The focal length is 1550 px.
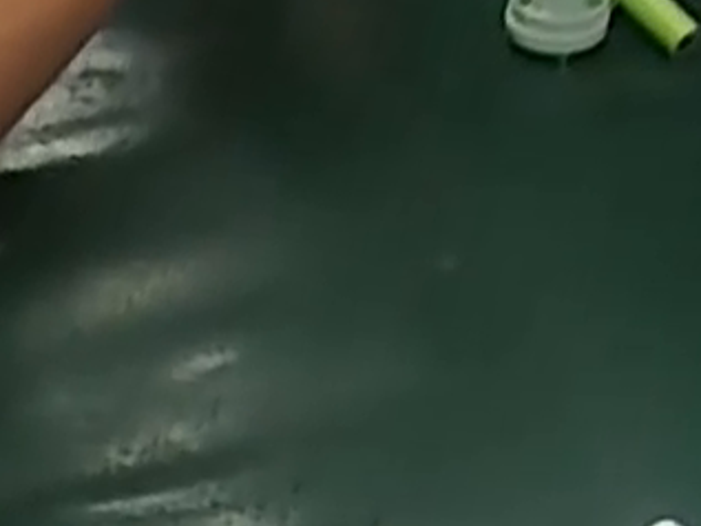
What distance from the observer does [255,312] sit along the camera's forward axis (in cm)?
49.7

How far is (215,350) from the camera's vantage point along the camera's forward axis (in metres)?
0.489

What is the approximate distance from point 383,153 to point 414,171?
0.071ft

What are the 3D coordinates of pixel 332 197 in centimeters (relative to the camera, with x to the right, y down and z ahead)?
(-0.7, -2.4, 58.2)

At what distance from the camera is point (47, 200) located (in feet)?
1.898

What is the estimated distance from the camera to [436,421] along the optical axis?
0.465 meters

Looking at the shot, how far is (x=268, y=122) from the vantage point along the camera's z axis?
0.645m

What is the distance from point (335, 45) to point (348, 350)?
27.2cm

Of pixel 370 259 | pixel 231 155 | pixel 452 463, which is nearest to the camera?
pixel 452 463

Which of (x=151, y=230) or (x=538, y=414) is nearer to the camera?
(x=538, y=414)

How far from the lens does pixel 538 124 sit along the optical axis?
600 millimetres

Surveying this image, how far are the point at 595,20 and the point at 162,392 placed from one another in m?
0.269

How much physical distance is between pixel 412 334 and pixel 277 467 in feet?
0.224

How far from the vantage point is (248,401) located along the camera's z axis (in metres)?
0.474

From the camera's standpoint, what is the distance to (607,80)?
617 mm

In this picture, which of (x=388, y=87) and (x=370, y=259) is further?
(x=388, y=87)

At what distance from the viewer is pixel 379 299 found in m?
0.509

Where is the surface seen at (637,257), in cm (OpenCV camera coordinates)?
(9.4, -0.1, 52.3)

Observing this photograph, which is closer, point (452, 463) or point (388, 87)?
point (452, 463)

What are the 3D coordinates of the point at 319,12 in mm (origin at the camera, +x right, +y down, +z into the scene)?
(-15, -118, 739)

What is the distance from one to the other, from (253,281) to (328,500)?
0.098m

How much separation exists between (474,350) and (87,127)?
0.199m

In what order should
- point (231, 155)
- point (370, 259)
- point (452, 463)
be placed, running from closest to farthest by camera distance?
1. point (452, 463)
2. point (370, 259)
3. point (231, 155)
